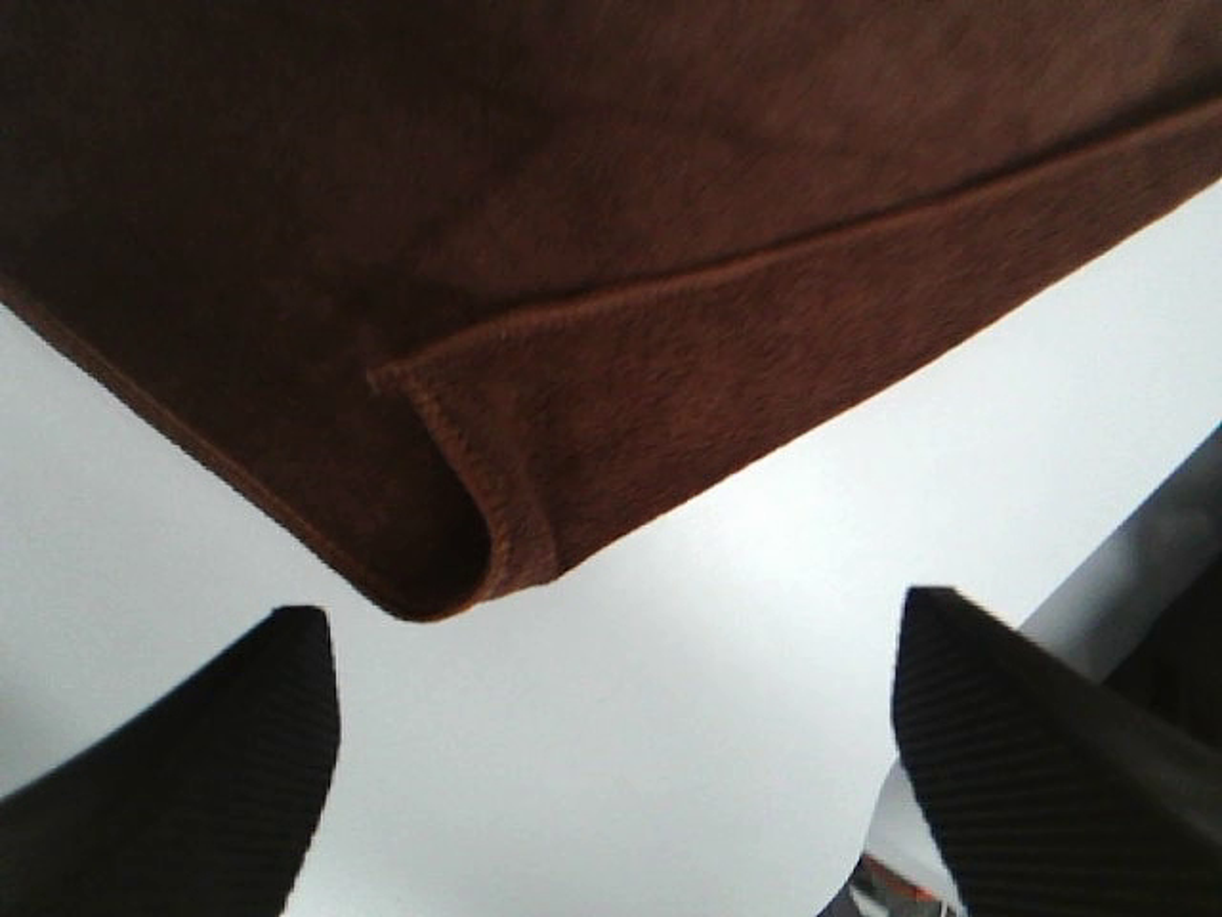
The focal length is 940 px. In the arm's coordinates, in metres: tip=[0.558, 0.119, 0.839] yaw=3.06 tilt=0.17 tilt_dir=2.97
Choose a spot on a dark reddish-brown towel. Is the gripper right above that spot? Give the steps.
Dark reddish-brown towel: at (468, 277)
Spot straight below the gripper: (527, 400)
Error right in the picture ~ -0.012 m
Error up in the picture ~ 0.025 m
Picture right, in the arm's axes = (cos(yaw), sin(yaw)) = (cos(3.06), sin(3.06)) = (-0.997, 0.082)
Picture up, in the arm's axes = (-sin(yaw), cos(yaw)) = (-0.082, -0.997)
Move = error right * picture right + error up * picture up = -0.012 * (-0.997, 0.082) + 0.025 * (-0.082, -0.997) = (0.010, -0.026) m
New position = tip + move = (0.558, 0.119) + (0.010, -0.026) = (0.568, 0.093) m
Length of the move = sqrt(0.010**2 + (-0.026)**2) = 0.028 m
Lined up (within 0.02 m)? 0.028 >= 0.02, so no
